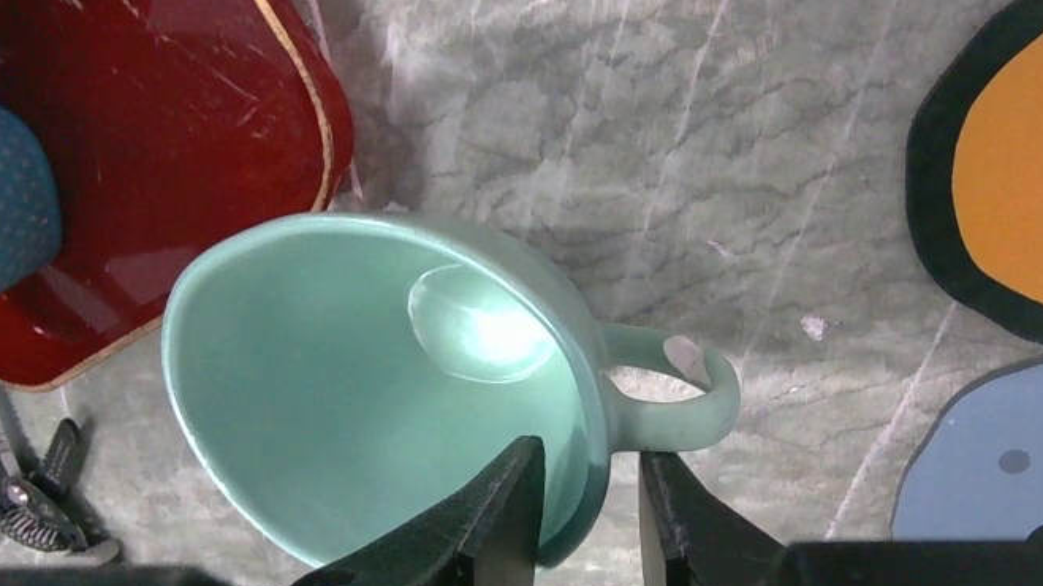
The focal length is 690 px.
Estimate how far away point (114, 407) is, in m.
0.238
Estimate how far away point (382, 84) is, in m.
0.167
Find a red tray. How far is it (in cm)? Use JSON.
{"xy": [168, 83], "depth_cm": 17.7}
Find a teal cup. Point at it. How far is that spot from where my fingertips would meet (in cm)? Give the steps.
Where the fingertips would meet: at (590, 450), depth ≈ 14.9 cm
Teal cup: at (383, 342), depth ≈ 17.5 cm
Ahead = object depth − fingertip depth = 17.5 − 14.9 = 2.6 cm
Right of the fingertips ≈ -5.4 cm
Down from the fingertips ≈ -2.4 cm
Total distance = √(ahead² + right² + down²) = √(2.6² + (-5.4)² + (-2.4)²) = 6.5 cm
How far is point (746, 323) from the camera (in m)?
0.172
